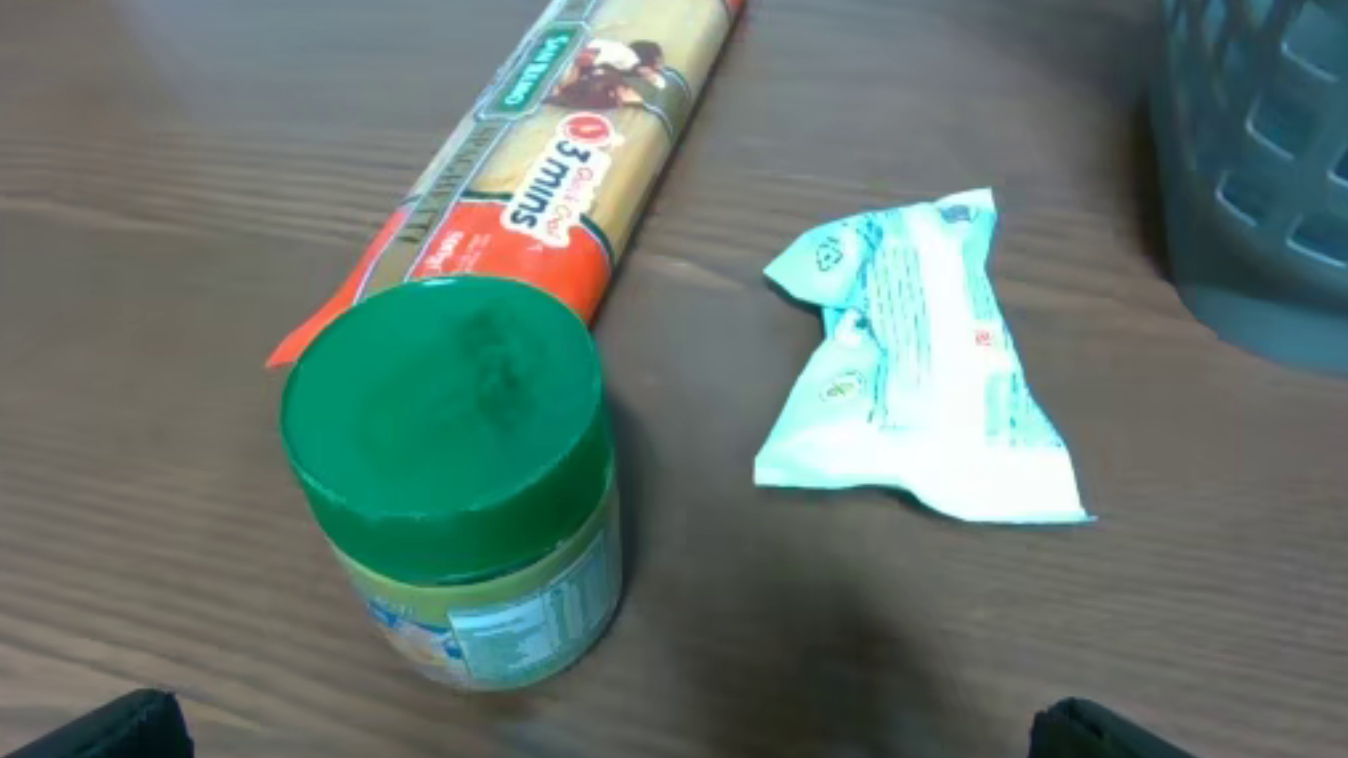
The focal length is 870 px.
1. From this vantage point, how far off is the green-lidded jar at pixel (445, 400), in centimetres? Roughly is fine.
17
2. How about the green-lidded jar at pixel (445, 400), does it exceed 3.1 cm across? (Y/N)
Y
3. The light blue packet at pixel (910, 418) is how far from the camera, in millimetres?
222
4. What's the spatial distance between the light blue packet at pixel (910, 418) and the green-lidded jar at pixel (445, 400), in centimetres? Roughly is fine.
12
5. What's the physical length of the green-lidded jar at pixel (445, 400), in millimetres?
95
